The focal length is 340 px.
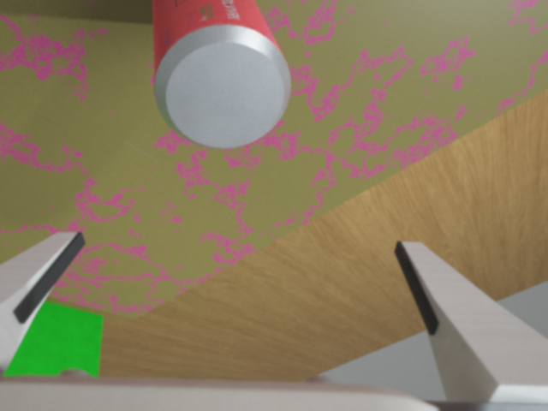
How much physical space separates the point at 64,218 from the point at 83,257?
69 mm

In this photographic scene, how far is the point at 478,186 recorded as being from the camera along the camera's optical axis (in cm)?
196.4

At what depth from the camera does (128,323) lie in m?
2.228

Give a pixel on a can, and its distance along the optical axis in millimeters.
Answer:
(217, 71), 122 millimeters

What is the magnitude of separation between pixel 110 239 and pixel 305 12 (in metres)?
0.298

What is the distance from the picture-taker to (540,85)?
353 millimetres

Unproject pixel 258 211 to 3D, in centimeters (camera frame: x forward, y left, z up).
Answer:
(40.1, 1.8, -0.7)

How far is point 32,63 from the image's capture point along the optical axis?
0.752ft

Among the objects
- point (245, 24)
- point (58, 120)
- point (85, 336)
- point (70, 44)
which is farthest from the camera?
point (85, 336)

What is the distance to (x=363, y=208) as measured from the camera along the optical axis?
73.44 inches

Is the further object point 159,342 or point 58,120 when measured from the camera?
point 159,342

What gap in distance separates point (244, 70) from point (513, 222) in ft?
9.388

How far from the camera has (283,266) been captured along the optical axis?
7.029 ft

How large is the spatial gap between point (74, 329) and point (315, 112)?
2.077 m

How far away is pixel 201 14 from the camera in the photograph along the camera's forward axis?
12.1 cm

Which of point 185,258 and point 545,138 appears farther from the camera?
point 545,138

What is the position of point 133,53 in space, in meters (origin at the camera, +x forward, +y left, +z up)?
(0.239, 0.098, 0.106)

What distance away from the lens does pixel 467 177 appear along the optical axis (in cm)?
187.5
